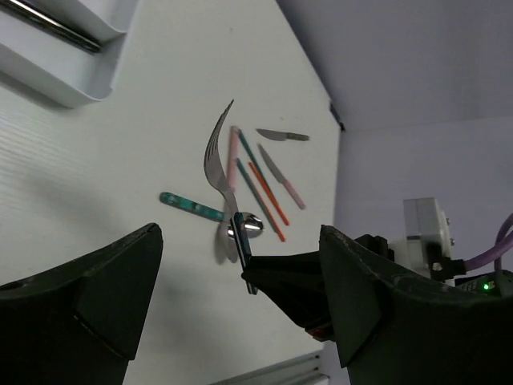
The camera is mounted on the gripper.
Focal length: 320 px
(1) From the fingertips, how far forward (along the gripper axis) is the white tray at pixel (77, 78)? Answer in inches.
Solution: 7.1
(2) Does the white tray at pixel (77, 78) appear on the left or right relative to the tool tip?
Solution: left
